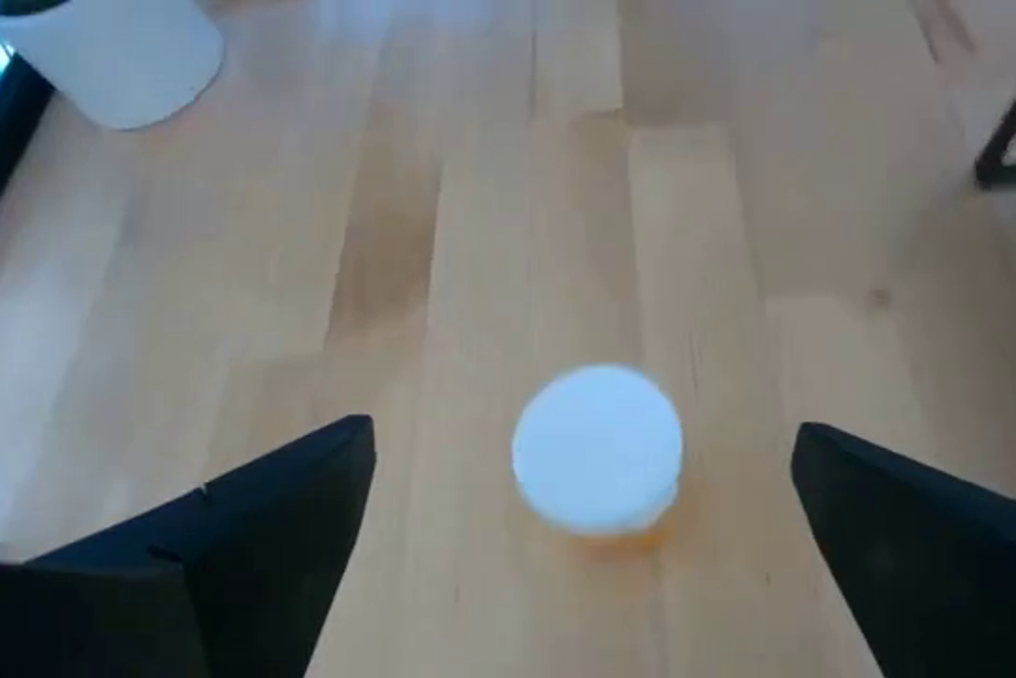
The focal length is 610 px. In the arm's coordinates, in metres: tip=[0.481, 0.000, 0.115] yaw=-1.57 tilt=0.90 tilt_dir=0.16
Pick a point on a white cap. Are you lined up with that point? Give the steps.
White cap: pixel (597, 439)
Going straight down, the gripper lands at: (608, 516)
Gap right in the picture ≈ -0.002 m
Gap up in the picture ≈ 0.020 m
Picture right, in the arm's axes = (cos(yaw), sin(yaw)) = (cos(-1.57), sin(-1.57)) = (0.001, -1.000)
Picture up, in the arm's axes = (-sin(yaw), cos(yaw)) = (1.000, 0.001)
Move = gap right · picture right + gap up · picture up = -0.002 · (0.001, -1.000) + 0.020 · (1.000, 0.001) = (0.020, 0.002) m
Target = tip + move = (0.481, 0.000) + (0.020, 0.002) = (0.501, 0.002) m
Distance to move = √(0.020² + 0.002²) = 0.02010 m
Lined up (within 0.02 m)? 0.02010 ≥ 0.02, so no
